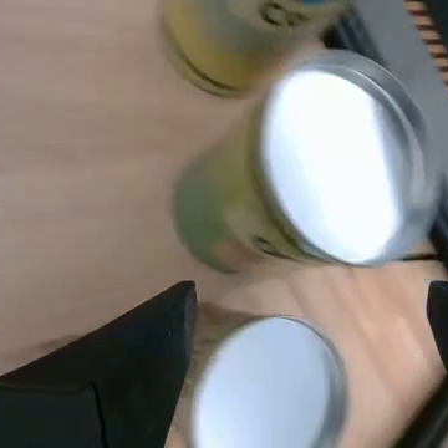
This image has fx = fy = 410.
Width-wise, the can at (310, 191) comes in at 6.3 cm.
The distance between the lens and the can at (310, 191) is 12.2 cm.
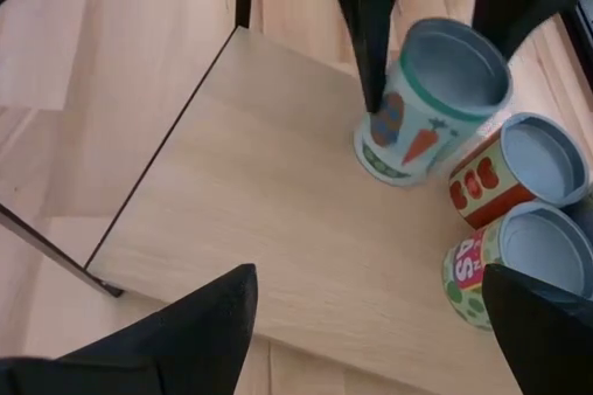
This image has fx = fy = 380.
The distance between the lens and the can at (525, 165) is 23.0 cm.
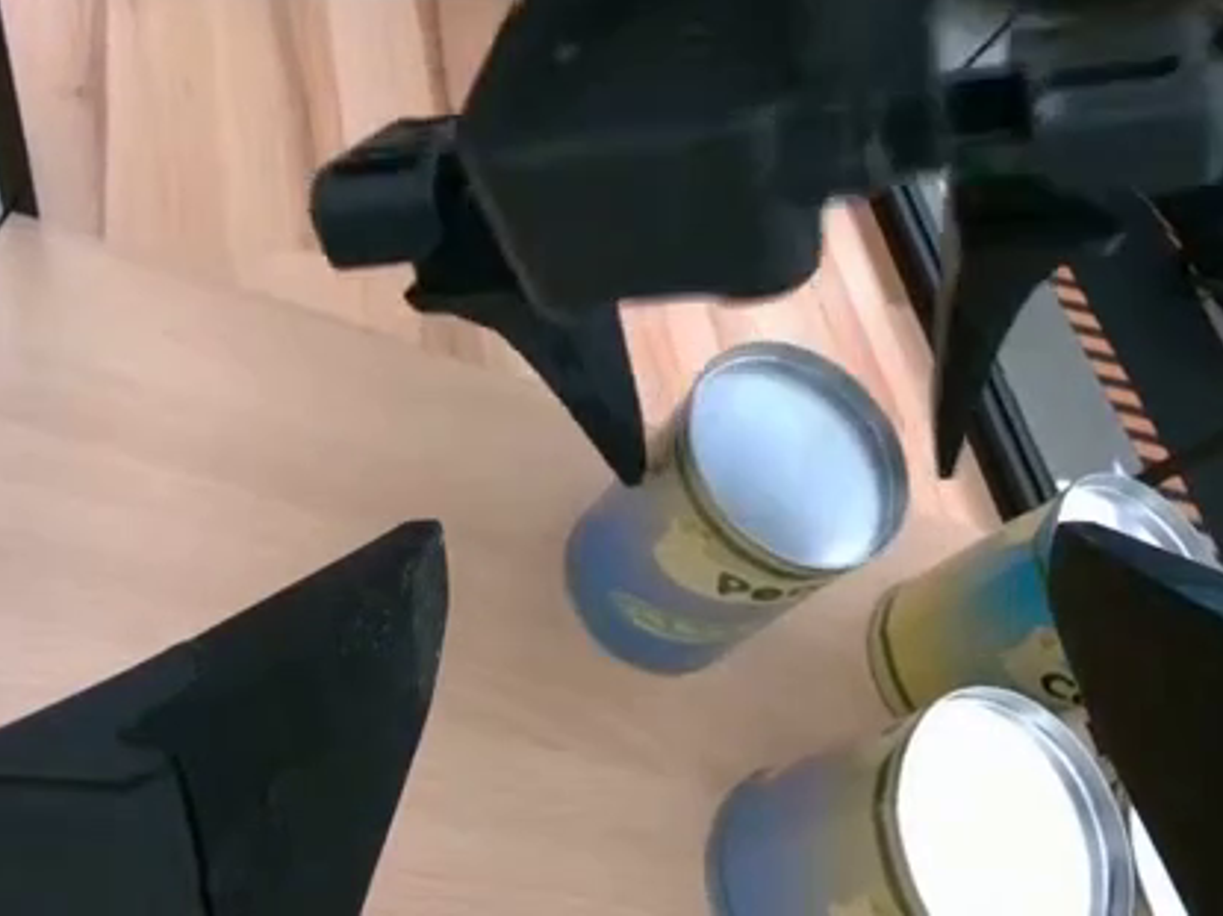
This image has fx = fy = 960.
The distance between the lens and the can at (761, 508) is 23.9 cm.
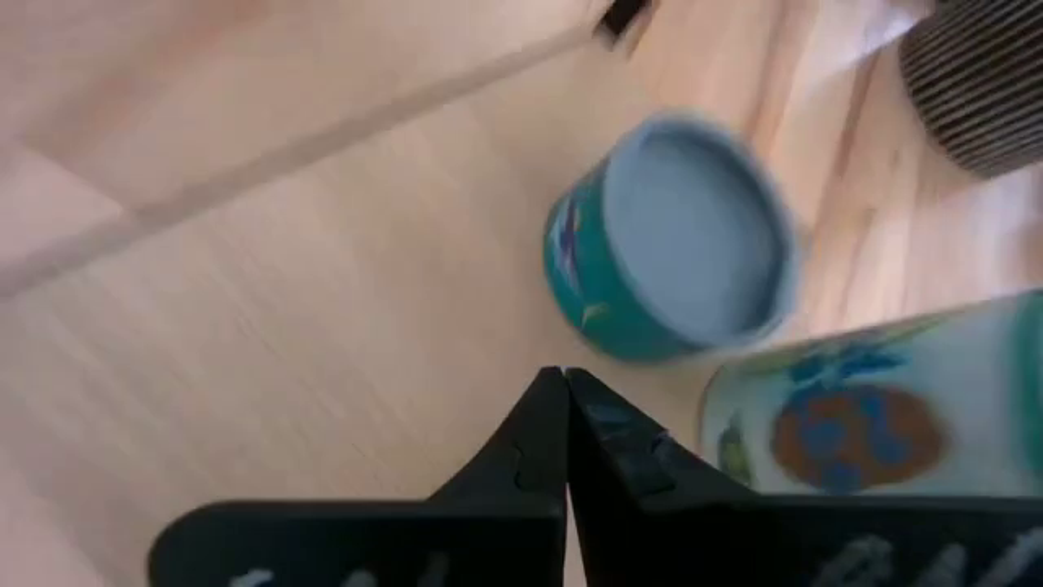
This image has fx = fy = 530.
The distance between the lens and the short teal tuna can is 13.9 cm.
